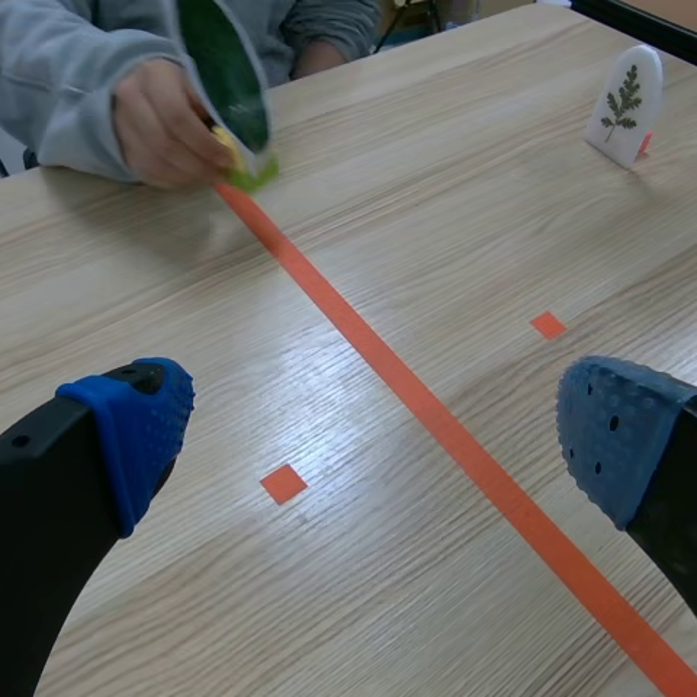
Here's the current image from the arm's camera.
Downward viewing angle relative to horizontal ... 52°
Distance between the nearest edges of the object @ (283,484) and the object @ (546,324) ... 0.199 metres
